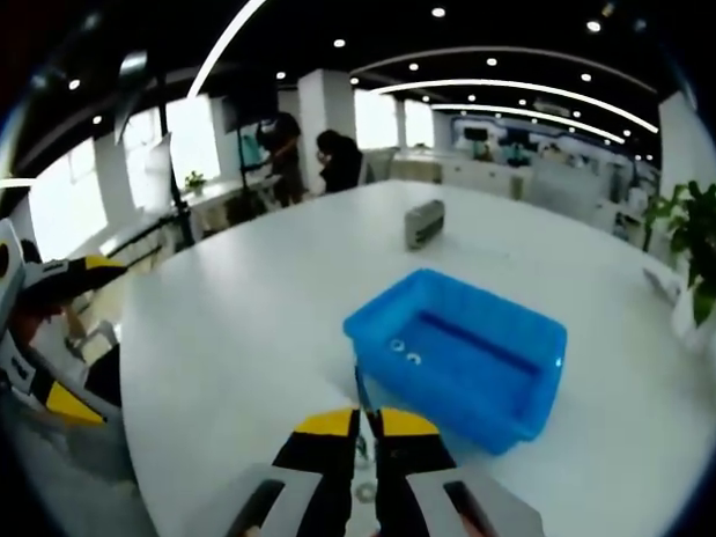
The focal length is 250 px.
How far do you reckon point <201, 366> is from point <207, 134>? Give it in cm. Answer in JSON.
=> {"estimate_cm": 459.8}
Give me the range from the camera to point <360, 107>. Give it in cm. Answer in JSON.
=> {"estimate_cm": 449.4}
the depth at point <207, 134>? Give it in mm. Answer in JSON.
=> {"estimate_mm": 3217}
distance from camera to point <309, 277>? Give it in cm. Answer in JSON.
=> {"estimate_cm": 37.1}
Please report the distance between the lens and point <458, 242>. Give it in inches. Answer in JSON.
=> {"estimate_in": 17.7}
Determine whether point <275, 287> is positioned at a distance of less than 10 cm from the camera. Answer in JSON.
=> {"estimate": false}
